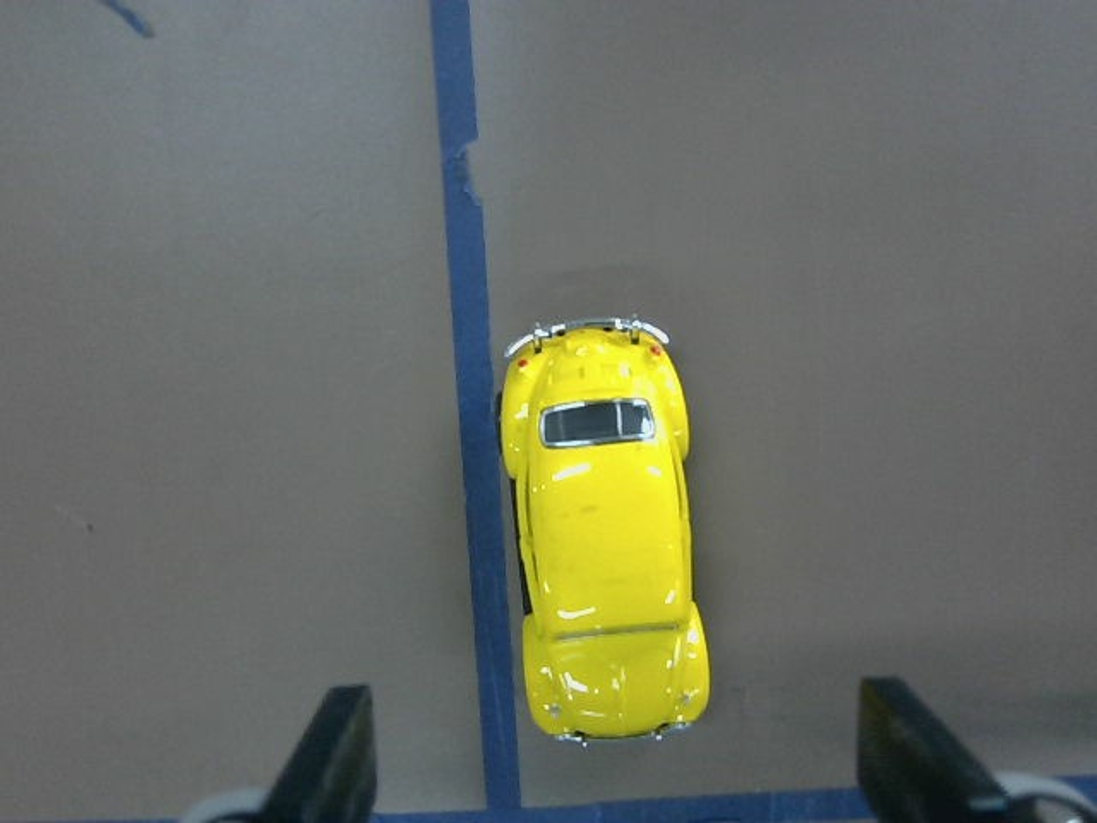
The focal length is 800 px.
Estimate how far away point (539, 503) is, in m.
0.188
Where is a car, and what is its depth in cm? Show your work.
Position in the image: (592, 402)
Edges: (583, 319), (621, 736)
Size in the image = sqrt((621 - 583)**2 + (736 - 319)**2) = 419 px
Actual size ~ 10.7 cm
Depth = focal length * actual size / size in the image = 800 * 10.7 / 419 = 20.4 cm
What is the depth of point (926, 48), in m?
0.202
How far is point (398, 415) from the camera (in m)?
0.216
